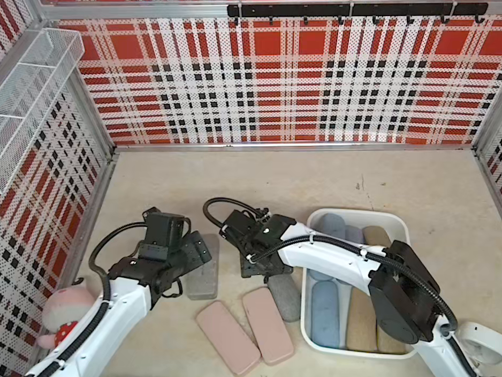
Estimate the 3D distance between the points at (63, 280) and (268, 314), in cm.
54.9
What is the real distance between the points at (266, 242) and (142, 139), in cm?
76.9
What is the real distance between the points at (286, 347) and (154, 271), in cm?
37.5
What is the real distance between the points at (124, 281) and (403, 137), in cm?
98.1
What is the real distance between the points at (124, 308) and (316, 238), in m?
0.297
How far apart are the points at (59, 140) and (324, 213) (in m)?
0.712
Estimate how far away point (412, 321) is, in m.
0.546
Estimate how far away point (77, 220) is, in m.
1.116
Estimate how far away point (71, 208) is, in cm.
108.5
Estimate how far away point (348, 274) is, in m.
0.579
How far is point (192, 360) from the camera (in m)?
0.842
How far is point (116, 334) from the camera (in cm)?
50.9
